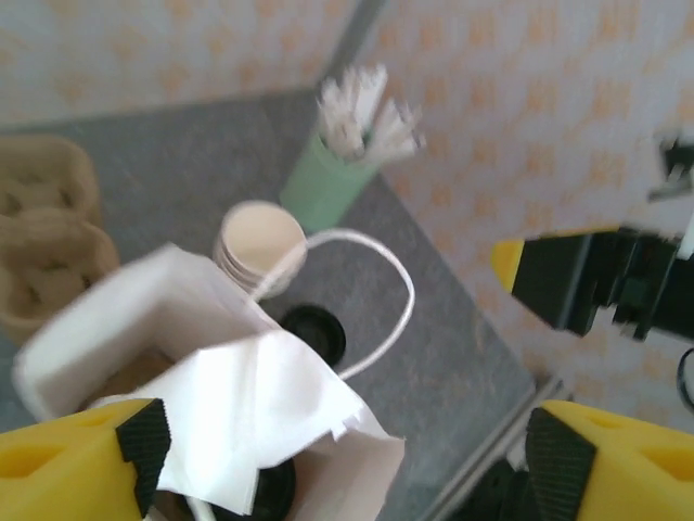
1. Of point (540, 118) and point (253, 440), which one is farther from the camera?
Point (540, 118)
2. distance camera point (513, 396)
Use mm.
701 millimeters
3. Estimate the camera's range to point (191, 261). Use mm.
292 millimeters
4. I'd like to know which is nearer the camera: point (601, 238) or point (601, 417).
Point (601, 417)
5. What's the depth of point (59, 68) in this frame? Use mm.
551 millimeters
